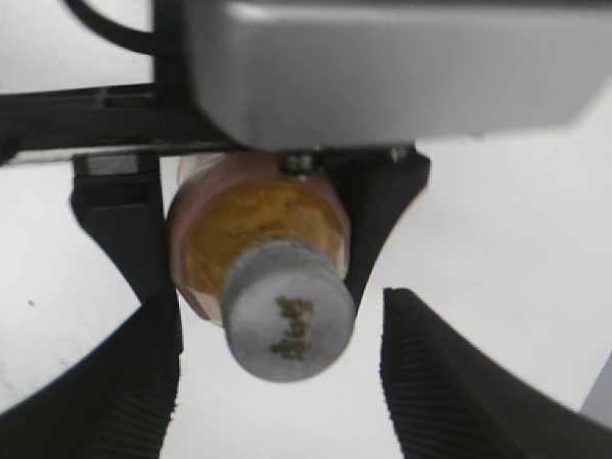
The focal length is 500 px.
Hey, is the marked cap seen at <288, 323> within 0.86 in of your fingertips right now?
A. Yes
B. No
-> A
